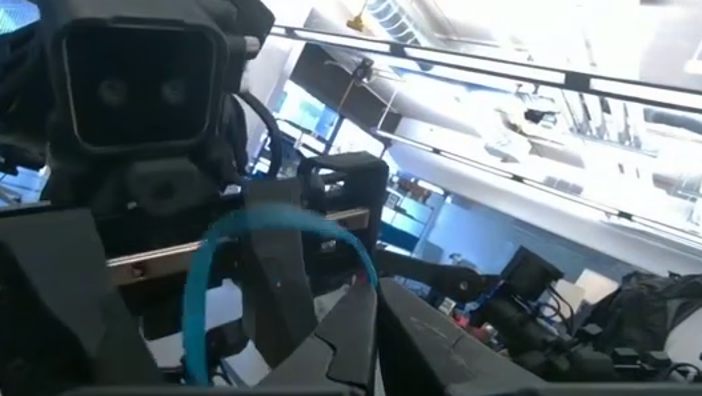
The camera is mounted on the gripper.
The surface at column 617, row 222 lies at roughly four hundred seventy-two centimetres from the camera.
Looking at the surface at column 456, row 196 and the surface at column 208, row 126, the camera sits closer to the surface at column 208, row 126.
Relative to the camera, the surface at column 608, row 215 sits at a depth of four hundred seventy-four centimetres.
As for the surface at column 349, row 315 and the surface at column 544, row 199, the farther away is the surface at column 544, row 199.
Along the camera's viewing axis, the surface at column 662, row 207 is four hundred fifty-eight centimetres out.
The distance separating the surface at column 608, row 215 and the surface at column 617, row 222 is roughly twelve centimetres.
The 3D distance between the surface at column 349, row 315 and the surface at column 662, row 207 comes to five hundred fifty-six centimetres.
